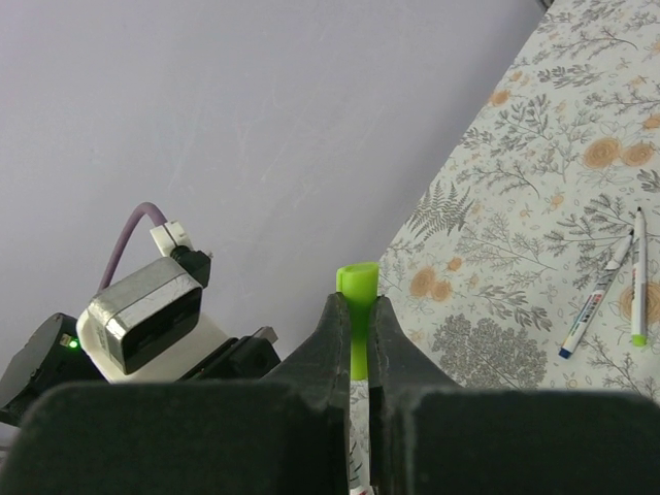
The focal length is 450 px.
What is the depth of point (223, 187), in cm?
62.9
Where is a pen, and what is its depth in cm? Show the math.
Position in the image: (605, 278)
Edges: (562, 357), (632, 228)
Size in the image = sqrt((632 - 562)^2 + (357 - 228)^2) = 147 px
True size ≈ 13.7 cm
Distance from the camera = focal length * true size / size in the image = 450 * 13.7 / 147 = 41.9 cm
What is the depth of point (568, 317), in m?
0.427
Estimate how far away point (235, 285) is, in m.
0.687
